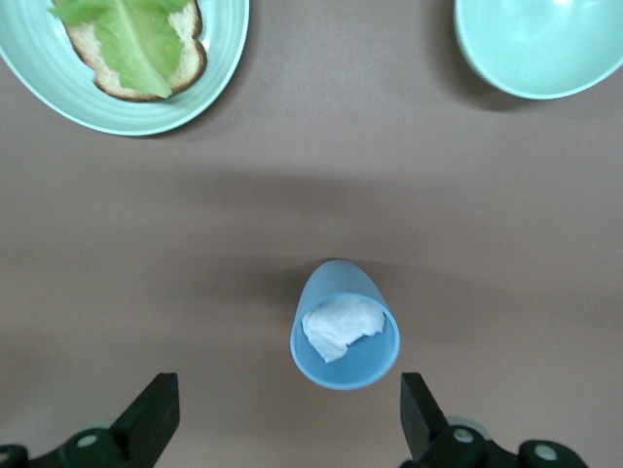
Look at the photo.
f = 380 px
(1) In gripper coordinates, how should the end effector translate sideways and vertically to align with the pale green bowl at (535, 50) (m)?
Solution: The in-plane displacement from the gripper axis to the pale green bowl at (535, 50) amounts to 0.187 meters to the right and 0.200 meters up.
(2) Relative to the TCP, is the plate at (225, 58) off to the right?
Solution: no
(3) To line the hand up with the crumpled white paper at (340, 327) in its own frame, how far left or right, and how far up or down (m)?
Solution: The sideways and vertical offset from the gripper's axis to the crumpled white paper at (340, 327) is 0.032 meters to the right and 0.028 meters down.
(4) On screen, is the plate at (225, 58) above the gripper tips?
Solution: Yes.
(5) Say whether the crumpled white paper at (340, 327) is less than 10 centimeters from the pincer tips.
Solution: no
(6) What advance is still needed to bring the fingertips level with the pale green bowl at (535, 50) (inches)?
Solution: The gripper's remaining advance to be level with the pale green bowl at (535, 50) is 6.0 inches.
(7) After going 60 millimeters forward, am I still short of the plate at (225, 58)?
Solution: yes
